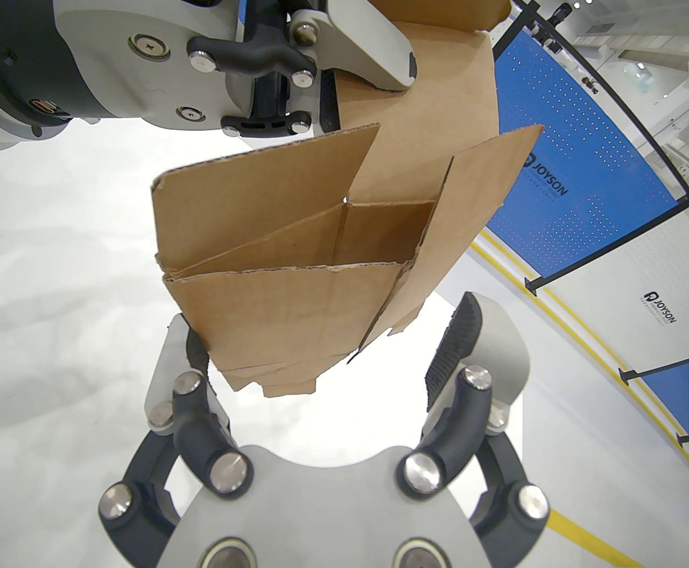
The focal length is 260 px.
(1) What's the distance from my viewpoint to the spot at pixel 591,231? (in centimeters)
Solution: ~174.1 cm.
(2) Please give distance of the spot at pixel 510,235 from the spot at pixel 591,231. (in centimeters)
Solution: ~52.6 cm.
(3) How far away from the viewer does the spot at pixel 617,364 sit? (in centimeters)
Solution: ~220.5 cm.
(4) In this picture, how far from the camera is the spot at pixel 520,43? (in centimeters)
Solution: ~122.0 cm.
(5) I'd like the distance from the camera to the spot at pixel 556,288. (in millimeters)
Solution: ~2197 mm.
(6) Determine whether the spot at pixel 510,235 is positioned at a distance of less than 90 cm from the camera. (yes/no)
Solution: No.
